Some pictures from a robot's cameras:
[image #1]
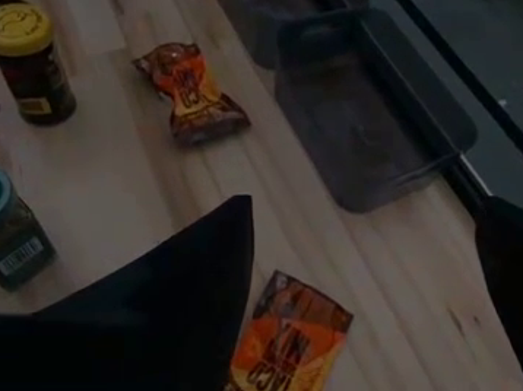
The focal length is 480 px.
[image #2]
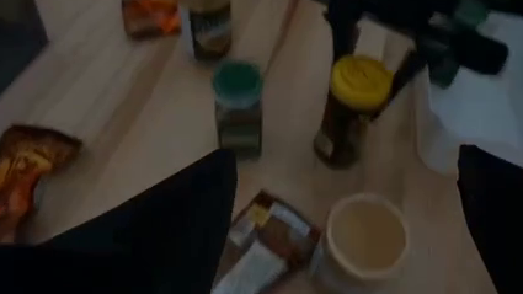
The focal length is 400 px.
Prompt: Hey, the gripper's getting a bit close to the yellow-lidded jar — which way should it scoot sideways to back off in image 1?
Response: right

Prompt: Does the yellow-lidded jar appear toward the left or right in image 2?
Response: right

